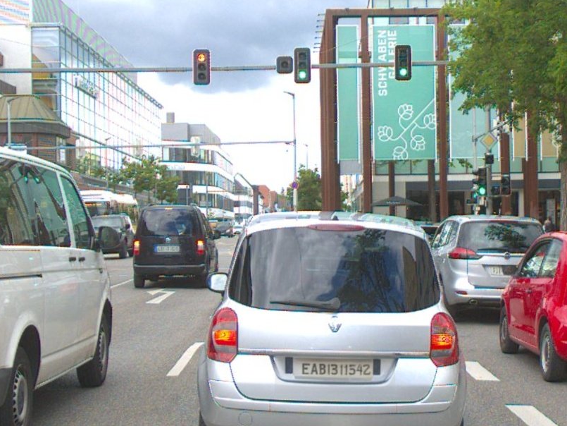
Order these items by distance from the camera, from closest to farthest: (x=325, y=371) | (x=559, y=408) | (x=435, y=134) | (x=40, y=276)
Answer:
(x=325, y=371) → (x=40, y=276) → (x=559, y=408) → (x=435, y=134)

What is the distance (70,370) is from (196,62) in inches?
1041

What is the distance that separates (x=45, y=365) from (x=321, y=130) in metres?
71.0

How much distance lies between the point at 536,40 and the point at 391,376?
1825 cm

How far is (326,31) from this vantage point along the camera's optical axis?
66.7 meters

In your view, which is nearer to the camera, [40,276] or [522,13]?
[40,276]

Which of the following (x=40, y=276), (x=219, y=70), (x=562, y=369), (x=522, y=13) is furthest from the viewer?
(x=219, y=70)

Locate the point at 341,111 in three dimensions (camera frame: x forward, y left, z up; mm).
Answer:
(64828, -3357, 5492)

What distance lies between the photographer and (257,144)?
6537 cm

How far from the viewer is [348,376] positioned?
663cm

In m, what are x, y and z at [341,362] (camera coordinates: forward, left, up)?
(6.71, -0.34, -0.84)

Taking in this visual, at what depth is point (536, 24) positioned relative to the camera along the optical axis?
23.1 meters

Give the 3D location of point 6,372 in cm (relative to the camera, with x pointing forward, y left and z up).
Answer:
(699, 168, -92)

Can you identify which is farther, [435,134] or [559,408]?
[435,134]

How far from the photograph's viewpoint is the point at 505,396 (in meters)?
10.1

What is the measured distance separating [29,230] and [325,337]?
2.39m

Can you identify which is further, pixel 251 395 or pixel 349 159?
pixel 349 159

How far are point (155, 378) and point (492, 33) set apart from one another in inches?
606

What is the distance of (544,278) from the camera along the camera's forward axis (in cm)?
1183

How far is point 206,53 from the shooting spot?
1365 inches

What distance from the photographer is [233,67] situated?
34841 millimetres

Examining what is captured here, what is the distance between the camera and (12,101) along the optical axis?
2920 inches

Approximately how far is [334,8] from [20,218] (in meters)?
58.1
